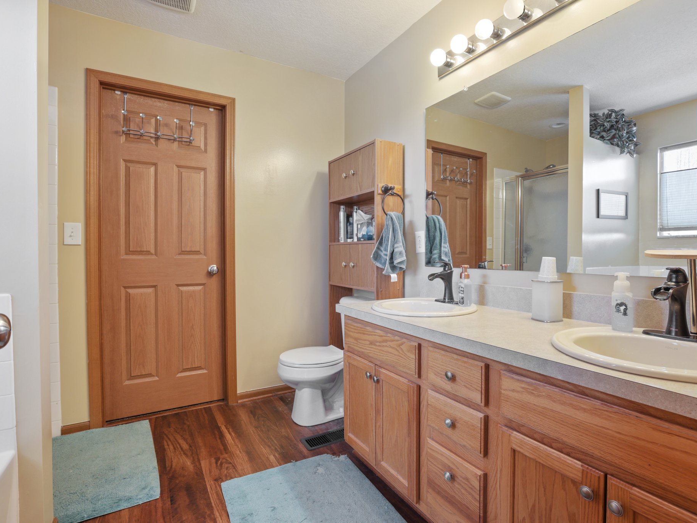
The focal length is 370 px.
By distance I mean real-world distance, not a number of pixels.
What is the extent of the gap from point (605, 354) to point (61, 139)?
2.75 metres

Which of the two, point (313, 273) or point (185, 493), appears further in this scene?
point (313, 273)

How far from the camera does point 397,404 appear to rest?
1.42 meters

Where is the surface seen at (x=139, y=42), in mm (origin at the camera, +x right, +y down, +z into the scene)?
(-1270, -1336, 2300)

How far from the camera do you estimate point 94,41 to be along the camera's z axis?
219 cm

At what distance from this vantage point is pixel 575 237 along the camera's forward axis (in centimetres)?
136

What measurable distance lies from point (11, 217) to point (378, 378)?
136cm

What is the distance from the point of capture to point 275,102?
2693 mm

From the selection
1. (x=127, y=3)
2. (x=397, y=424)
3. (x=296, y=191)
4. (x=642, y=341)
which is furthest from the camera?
(x=296, y=191)

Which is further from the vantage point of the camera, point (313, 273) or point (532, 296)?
point (313, 273)

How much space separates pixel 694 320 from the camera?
976 mm

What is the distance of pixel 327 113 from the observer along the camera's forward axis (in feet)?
9.50

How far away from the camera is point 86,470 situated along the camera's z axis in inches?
71.5

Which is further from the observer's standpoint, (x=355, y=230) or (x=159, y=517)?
(x=355, y=230)

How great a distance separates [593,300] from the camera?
4.21ft

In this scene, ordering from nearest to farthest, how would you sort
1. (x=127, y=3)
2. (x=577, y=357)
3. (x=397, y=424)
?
(x=577, y=357) < (x=397, y=424) < (x=127, y=3)

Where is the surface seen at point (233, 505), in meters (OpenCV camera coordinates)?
(-0.48, 1.01, 1.55)

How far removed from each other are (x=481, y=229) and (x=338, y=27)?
152 cm

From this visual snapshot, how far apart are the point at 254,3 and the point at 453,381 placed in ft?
7.10

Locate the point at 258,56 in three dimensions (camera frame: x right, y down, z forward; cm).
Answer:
(-62, -143, 261)

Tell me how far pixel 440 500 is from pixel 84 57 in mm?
2838

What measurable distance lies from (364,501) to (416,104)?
2040mm

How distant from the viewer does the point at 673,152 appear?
108cm
